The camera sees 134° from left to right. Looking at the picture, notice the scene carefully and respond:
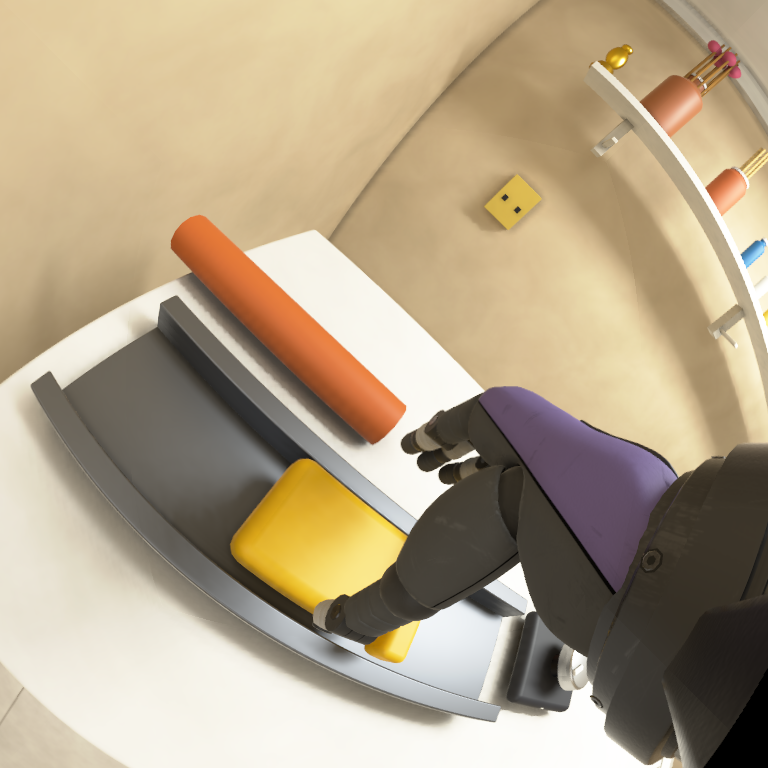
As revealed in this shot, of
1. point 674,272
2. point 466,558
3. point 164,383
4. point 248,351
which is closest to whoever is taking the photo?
point 466,558

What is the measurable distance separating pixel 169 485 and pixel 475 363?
1817mm

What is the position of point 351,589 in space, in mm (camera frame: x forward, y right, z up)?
(183, -21, -132)

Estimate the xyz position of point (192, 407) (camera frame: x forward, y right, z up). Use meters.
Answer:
(0.237, -0.156, -0.019)

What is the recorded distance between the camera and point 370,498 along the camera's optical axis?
25.8 centimetres

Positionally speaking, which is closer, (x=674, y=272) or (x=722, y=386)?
(x=674, y=272)

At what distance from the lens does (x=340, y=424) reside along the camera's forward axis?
0.344 m

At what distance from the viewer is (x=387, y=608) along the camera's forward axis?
0.286ft

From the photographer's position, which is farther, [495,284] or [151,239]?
[495,284]

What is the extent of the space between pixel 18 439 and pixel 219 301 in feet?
0.832

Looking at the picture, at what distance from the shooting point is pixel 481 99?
42.19 inches

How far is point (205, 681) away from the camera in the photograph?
0.140 meters

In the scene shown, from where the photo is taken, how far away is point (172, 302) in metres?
0.235

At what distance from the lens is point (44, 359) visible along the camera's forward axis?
0.571 feet

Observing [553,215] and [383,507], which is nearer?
[383,507]

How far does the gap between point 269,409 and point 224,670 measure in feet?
0.690

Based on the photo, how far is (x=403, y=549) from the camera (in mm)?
89

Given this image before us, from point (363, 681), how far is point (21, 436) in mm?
314

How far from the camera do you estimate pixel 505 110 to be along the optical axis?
1.064m

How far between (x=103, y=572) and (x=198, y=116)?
0.787 metres

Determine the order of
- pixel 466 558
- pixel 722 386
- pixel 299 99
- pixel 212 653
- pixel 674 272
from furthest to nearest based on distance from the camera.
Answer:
1. pixel 722 386
2. pixel 674 272
3. pixel 299 99
4. pixel 212 653
5. pixel 466 558

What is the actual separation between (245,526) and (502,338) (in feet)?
5.708

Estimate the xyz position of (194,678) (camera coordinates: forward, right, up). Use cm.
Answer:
(13.7, -13.3, -20.7)
